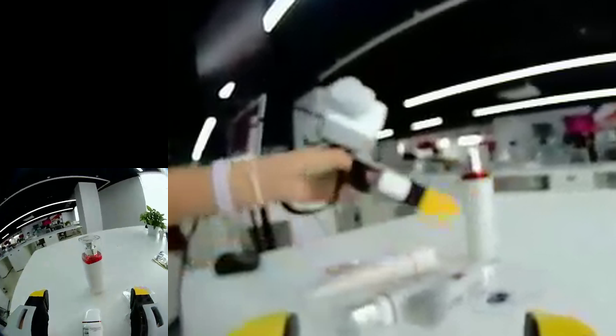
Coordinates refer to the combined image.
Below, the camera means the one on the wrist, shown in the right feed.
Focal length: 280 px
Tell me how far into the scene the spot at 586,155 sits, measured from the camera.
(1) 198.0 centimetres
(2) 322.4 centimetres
(2)

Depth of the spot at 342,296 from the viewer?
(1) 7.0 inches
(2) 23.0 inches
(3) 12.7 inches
(3)

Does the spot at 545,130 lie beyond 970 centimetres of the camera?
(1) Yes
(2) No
(2)

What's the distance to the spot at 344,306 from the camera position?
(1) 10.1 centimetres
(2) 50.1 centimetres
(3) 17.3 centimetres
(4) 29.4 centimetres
(4)

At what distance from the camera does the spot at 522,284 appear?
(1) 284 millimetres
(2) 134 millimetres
(1)

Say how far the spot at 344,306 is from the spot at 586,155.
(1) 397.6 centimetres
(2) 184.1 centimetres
(1)

